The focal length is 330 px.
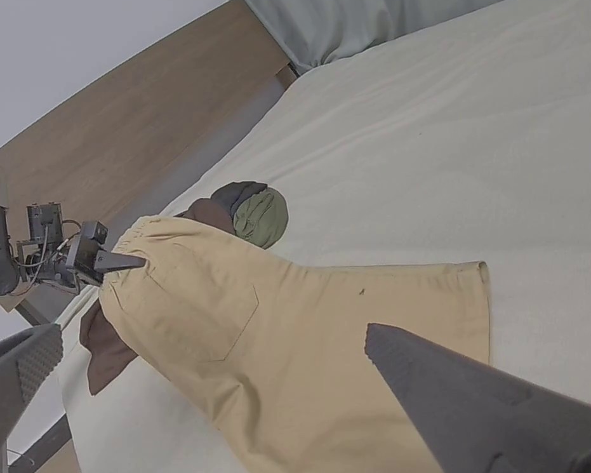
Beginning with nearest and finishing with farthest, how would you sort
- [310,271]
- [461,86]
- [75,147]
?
1. [310,271]
2. [461,86]
3. [75,147]

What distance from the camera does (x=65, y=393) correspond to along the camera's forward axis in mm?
523

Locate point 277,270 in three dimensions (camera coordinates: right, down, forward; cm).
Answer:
(-2.4, 4.5, 44.8)

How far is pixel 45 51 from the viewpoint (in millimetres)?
759

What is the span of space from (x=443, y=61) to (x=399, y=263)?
1.998 ft

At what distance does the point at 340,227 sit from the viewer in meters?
0.52

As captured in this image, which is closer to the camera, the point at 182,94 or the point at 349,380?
the point at 349,380

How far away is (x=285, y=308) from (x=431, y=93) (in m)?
0.55

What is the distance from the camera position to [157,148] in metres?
1.02

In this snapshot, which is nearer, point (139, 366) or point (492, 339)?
point (492, 339)

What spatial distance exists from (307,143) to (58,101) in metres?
0.81

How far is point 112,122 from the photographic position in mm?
910

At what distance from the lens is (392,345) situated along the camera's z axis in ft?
0.30

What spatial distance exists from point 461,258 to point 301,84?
1.14 metres

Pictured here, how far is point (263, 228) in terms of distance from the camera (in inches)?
23.22

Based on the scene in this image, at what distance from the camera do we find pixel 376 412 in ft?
0.97

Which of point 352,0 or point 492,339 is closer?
point 492,339

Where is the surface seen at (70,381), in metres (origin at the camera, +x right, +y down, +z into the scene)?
(-0.424, 0.315, 0.548)

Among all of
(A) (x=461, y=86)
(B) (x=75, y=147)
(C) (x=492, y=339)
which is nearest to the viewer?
(C) (x=492, y=339)

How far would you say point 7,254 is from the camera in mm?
354

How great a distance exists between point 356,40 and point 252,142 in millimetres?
633

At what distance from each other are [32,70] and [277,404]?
45.07 inches

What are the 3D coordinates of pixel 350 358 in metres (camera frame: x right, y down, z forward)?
(0.059, 0.126, 0.349)
